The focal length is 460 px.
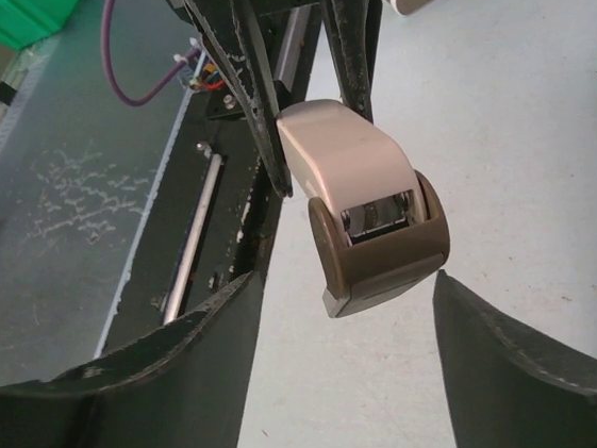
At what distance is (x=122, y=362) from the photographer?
0.272 feet

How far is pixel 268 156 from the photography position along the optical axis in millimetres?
145

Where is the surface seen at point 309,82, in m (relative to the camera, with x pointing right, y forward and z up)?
(0.012, 0.461, 0.141)

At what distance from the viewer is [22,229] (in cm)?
58.1

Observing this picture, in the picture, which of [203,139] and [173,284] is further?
[203,139]

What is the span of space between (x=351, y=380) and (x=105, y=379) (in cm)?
25.3

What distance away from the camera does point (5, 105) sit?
30.13 inches

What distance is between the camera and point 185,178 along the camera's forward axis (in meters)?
0.476

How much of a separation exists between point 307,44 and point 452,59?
0.171 meters

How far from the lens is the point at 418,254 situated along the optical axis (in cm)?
10.0

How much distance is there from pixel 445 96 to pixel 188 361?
0.344 m

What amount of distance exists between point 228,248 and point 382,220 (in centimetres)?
31.8

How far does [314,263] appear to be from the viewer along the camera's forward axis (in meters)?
0.360

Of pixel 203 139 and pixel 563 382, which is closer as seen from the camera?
pixel 563 382

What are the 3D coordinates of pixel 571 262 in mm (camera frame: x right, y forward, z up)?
(170, 266, -24)

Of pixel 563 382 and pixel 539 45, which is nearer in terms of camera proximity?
pixel 563 382

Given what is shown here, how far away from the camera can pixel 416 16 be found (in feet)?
1.403
